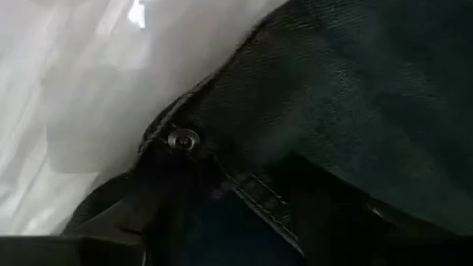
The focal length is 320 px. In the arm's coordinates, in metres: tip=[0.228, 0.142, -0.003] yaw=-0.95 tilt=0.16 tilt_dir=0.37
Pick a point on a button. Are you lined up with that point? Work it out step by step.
Button: pixel (182, 141)
Spot straight below the gripper: (236, 172)
Offset right in the image ≈ -0.018 m
Offset up in the image ≈ 0.011 m
Image right, in the arm's axes = (cos(yaw), sin(yaw)) = (cos(-0.95), sin(-0.95)) = (0.582, -0.813)
Image up, in the arm's axes = (-sin(yaw), cos(yaw)) = (0.813, 0.582)
Move = offset right × image right + offset up × image up = -0.018 × (0.582, -0.813) + 0.011 × (0.813, 0.582) = (-0.002, 0.021) m
Target = tip + move = (0.228, 0.142) + (-0.002, 0.021) = (0.226, 0.163) m
Length of the move = √((-0.002)² + 0.021²) = 0.021 m
Lined up (within 0.02 m)? 0.021 ≥ 0.02, so no
